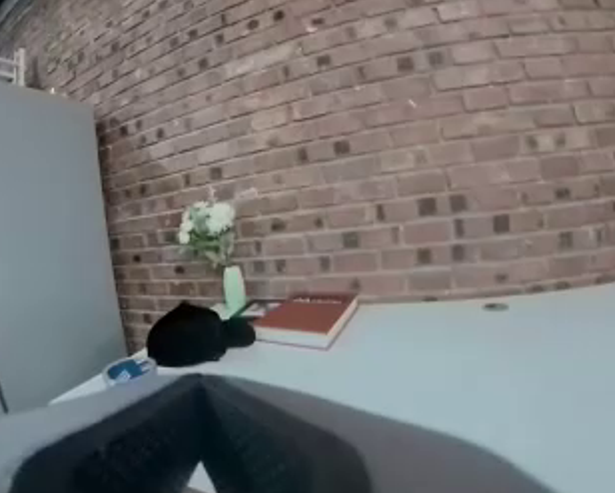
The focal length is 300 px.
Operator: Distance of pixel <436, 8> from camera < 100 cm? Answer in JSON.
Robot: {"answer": true}
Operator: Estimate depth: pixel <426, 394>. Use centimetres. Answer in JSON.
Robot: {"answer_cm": 40.6}
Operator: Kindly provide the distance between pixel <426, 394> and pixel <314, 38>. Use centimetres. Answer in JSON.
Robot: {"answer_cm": 81.0}
